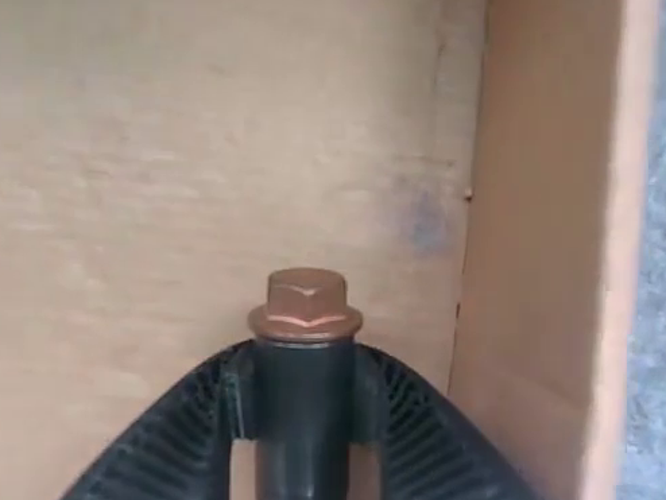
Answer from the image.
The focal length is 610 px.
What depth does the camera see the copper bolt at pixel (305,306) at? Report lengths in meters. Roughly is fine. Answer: 0.12 m
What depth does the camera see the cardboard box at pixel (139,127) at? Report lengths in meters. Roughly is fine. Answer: 0.18 m
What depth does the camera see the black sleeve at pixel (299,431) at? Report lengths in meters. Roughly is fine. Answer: 0.12 m
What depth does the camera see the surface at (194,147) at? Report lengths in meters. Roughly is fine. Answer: 0.17 m
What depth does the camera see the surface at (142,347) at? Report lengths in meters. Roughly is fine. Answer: 0.18 m
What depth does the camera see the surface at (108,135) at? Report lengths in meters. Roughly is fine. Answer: 0.18 m
